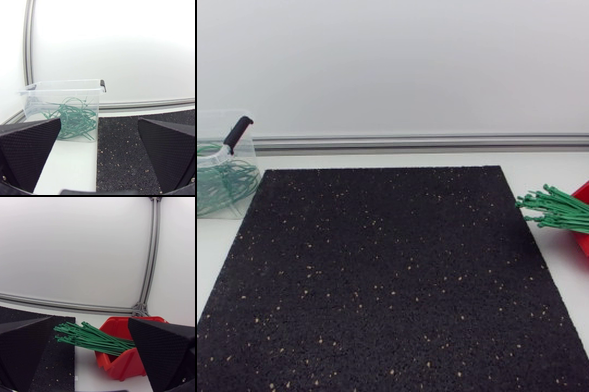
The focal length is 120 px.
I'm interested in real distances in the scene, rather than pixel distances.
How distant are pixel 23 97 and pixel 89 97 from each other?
0.208m

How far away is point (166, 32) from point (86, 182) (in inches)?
28.84

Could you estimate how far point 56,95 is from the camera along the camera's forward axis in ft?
1.029

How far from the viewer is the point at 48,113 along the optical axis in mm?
344

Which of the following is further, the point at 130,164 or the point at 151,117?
the point at 151,117

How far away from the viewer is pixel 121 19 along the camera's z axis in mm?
517

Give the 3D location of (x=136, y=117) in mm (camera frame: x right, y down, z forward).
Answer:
(168, 87, 506)

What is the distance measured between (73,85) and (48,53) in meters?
0.255

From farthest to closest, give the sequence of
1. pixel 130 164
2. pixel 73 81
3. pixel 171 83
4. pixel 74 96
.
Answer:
pixel 171 83 > pixel 73 81 > pixel 74 96 > pixel 130 164

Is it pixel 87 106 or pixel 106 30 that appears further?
pixel 106 30

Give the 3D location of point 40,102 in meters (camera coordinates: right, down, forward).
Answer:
(-0.165, 0.015, 0.329)

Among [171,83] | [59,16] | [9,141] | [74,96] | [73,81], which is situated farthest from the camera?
[171,83]

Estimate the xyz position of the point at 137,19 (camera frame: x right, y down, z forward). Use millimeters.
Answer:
(208, -398, 513)

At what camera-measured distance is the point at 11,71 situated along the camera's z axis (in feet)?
1.497

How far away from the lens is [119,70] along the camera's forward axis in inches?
23.44

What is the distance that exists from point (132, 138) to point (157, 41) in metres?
0.503

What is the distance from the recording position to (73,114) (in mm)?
338

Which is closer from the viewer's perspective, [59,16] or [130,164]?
[130,164]

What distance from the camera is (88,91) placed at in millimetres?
304

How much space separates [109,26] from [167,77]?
417mm

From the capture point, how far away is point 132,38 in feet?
1.790

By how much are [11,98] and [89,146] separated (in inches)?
16.15

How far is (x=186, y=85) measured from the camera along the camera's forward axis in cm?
60.9
